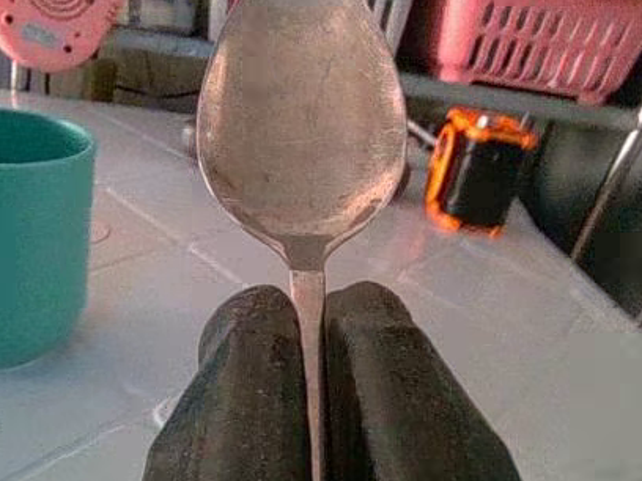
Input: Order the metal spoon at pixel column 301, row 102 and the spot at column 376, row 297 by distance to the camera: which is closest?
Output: spot at column 376, row 297
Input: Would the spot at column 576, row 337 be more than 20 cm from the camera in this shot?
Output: Yes.
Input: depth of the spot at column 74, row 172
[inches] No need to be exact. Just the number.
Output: 9
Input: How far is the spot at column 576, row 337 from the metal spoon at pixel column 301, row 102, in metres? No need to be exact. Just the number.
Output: 0.33
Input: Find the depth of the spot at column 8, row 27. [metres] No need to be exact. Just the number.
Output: 0.61
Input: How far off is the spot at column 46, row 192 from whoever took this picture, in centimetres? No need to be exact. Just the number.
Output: 22
